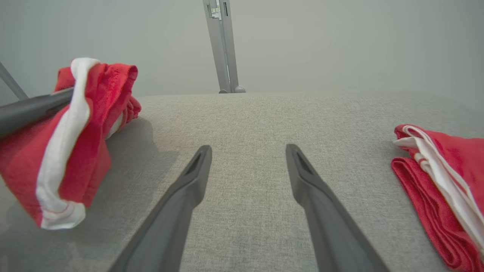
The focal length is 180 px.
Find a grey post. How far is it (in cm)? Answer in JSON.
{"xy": [224, 45], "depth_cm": 55.8}
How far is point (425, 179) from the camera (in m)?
0.157
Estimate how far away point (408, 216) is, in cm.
15.1
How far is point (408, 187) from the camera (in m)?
0.164
